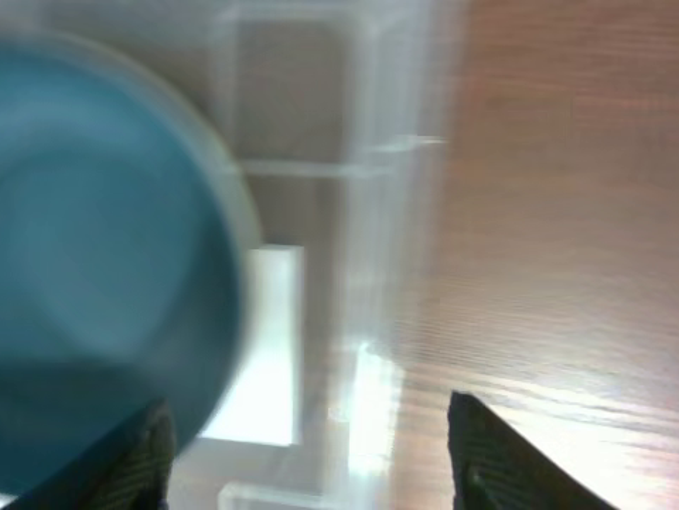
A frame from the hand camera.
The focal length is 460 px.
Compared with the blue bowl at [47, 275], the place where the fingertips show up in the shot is lower.
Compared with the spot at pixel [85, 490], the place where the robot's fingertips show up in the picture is higher.
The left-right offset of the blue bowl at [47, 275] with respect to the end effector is 141 mm to the left.
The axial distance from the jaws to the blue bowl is 153 mm.
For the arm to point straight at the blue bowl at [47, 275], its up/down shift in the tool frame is 45 mm down.
